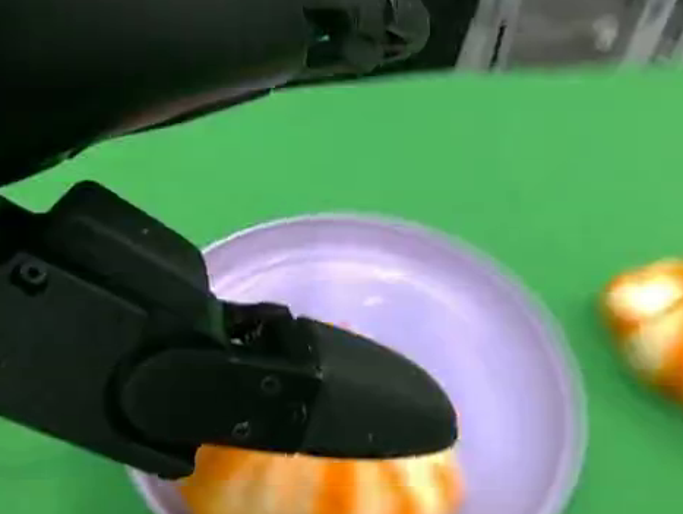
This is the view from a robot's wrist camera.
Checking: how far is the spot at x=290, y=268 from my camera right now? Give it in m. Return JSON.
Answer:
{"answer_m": 0.318}
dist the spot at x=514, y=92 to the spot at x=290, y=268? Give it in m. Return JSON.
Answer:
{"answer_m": 0.306}
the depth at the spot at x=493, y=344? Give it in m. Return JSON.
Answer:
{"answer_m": 0.284}
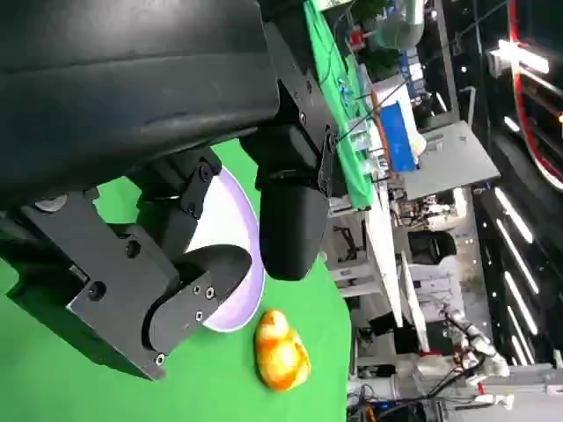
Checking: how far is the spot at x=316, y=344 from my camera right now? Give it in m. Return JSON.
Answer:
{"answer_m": 0.629}
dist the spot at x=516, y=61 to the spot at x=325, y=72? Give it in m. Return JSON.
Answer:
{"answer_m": 5.088}
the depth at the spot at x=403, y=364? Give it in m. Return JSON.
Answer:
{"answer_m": 2.600}
